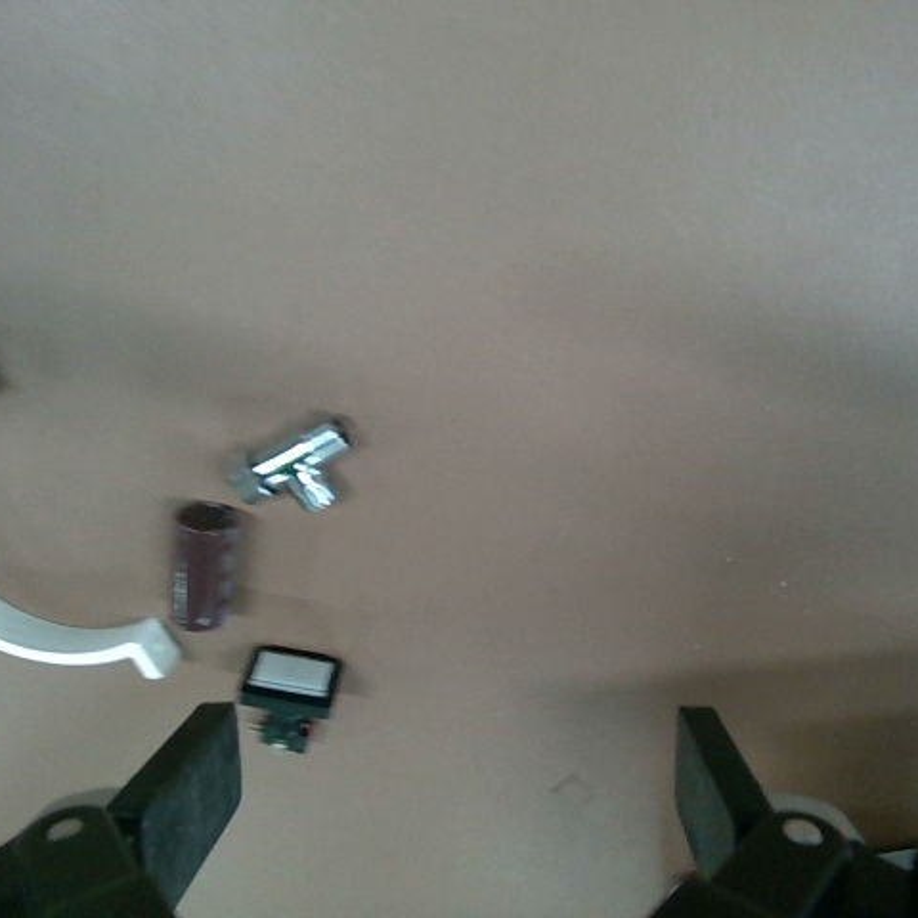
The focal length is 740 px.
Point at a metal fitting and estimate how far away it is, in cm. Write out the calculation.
Pixel: (295, 461)
Opposite edges: (243, 500), (334, 460)
Size in the image = √((334 − 243)² + (500 − 460)²) = 99 px
True size ≈ 4.8 cm
Depth = focal length × true size / size in the image = 740 × 4.8 / 99 = 35.9 cm
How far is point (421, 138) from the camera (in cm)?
31.6
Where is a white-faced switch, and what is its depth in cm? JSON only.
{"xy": [291, 679], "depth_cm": 39.6}
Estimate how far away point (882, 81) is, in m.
0.312
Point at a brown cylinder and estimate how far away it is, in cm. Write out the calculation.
Pixel: (209, 567)
Opposite edges: (206, 502), (206, 630)
Size in the image = 630 − 502 = 128 px
True size ≈ 6.7 cm
Depth = focal length × true size / size in the image = 740 × 6.7 / 128 = 38.7 cm
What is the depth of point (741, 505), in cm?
38.7
